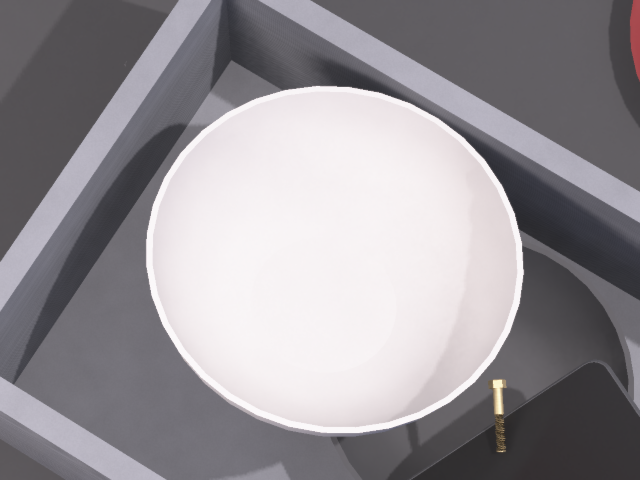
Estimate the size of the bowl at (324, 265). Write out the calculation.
Real span ~ 18.6 cm
Edges: (179, 352), (489, 167)
Span in pixels = sqrt((489 - 179)**2 + (352 - 167)**2) = 361 px
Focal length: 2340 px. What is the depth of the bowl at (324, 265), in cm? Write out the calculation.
Depth = focal length * real span / span in pixels = 2340 * 18.6 / 361 = 120.6 cm
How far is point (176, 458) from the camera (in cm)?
124.5
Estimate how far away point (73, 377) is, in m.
1.257
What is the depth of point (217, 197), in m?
1.202
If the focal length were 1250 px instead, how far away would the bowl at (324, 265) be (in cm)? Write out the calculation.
Depth = focal length * real span / span in pixels = 1250 * 18.6 / 361 = 64.4 cm
